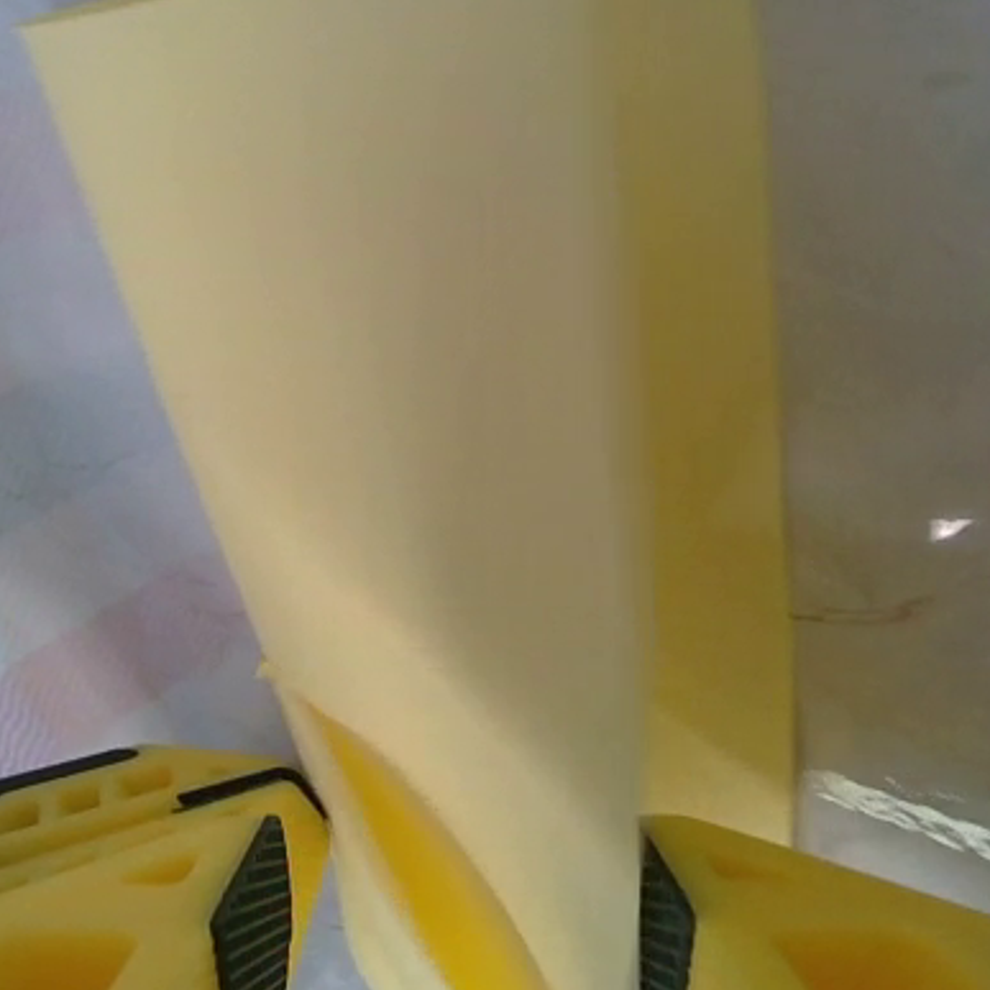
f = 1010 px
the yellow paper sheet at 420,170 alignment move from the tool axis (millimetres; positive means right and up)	-3, 58
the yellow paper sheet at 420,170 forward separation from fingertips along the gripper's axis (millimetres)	26
